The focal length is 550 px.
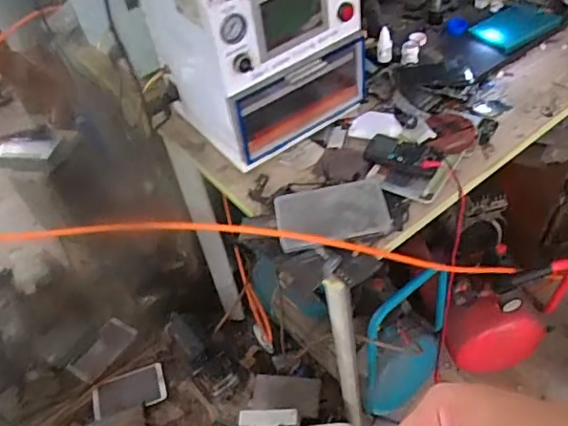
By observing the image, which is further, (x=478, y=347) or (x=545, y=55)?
(x=478, y=347)

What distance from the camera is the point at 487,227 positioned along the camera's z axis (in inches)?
47.72

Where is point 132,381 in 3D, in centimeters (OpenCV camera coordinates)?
(-43.1, 47.8, 156.1)

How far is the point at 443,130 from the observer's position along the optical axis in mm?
962

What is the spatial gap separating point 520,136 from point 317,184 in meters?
0.370

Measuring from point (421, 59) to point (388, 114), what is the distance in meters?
0.174

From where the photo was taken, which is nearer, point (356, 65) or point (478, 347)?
point (356, 65)

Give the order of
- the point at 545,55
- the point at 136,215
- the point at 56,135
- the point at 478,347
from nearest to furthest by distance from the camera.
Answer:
the point at 545,55
the point at 478,347
the point at 56,135
the point at 136,215

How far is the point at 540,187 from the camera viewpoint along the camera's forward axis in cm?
145.3

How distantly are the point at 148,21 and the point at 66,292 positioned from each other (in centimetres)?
105.6

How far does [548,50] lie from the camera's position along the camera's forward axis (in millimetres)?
1128

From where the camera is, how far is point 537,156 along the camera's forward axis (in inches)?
54.68

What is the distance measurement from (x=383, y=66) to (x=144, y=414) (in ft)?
3.627

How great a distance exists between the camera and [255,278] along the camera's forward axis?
4.839 ft

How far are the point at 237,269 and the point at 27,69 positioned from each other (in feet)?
4.607

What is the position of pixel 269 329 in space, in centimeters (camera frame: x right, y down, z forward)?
(-4.0, 32.3, 153.3)

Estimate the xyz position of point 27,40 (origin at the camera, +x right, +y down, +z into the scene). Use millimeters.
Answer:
(-1007, -675, 2148)

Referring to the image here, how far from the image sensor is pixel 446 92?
40.89 inches

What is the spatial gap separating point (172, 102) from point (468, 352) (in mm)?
862

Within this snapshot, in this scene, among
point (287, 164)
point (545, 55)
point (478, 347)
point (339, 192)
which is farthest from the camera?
point (478, 347)

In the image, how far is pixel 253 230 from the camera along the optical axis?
0.833m

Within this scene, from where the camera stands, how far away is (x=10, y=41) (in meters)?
2.166

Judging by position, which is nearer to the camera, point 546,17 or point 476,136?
point 476,136
